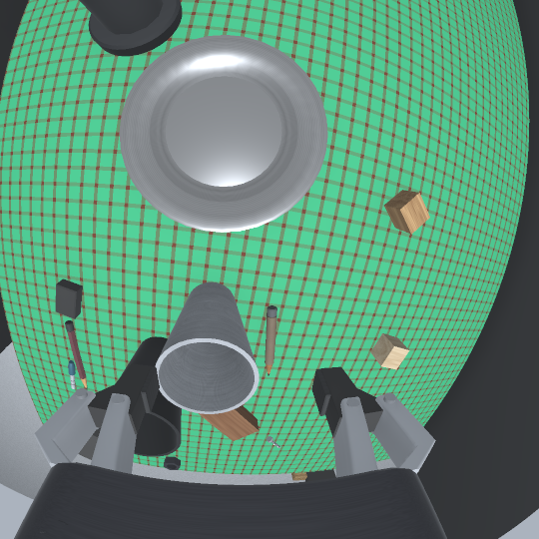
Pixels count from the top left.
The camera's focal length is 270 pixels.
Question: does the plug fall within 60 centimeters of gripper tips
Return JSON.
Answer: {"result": true}

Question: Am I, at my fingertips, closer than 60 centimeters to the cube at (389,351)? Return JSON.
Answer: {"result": true}

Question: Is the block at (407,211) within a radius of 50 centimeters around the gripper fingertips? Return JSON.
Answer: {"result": true}

